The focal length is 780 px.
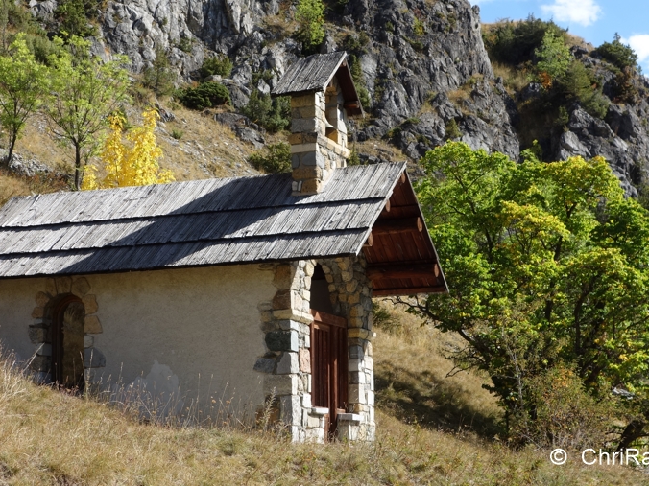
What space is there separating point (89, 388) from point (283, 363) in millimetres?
3117

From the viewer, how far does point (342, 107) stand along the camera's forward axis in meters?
13.5

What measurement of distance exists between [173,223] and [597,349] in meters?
10.2

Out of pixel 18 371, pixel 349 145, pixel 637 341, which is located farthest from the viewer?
pixel 349 145

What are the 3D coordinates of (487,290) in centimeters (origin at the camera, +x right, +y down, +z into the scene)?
(358, 106, 1731)

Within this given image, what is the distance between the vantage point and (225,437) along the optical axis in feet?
30.6

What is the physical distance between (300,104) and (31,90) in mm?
12647

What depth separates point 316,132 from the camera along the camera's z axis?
40.5ft

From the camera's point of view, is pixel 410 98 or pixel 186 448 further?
pixel 410 98

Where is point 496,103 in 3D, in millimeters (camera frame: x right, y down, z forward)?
(11772, -9578, 53697)

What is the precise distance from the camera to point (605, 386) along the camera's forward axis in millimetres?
15729

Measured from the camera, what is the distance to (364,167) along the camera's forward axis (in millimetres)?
12396

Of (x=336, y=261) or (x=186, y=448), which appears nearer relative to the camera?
(x=186, y=448)

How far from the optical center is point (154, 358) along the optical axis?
37.5 feet

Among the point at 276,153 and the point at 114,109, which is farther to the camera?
the point at 276,153

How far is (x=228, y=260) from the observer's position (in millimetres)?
10731

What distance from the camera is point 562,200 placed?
19677mm

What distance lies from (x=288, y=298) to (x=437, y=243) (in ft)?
26.6

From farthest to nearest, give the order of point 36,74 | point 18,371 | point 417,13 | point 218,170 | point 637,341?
point 417,13 > point 218,170 > point 36,74 > point 637,341 > point 18,371

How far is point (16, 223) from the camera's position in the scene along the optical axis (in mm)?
13455

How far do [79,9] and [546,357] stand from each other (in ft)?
108

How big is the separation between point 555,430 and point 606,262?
4.33 meters

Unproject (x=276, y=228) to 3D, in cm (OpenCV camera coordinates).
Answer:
(-69, -21, 1122)
